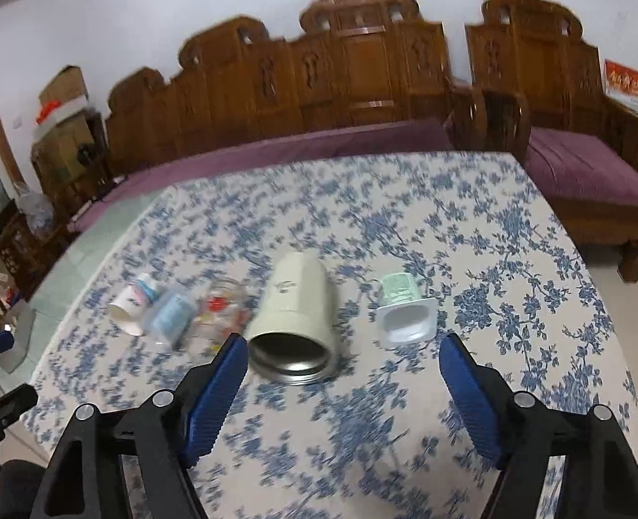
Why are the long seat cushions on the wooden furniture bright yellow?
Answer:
They aren't yellow; the seat cushions are purple.
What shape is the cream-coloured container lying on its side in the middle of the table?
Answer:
It is roughly cylindrical, with a round open end.
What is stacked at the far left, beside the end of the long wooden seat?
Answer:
It is a pile of cardboard boxes.
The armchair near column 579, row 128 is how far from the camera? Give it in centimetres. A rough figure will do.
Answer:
88 cm.
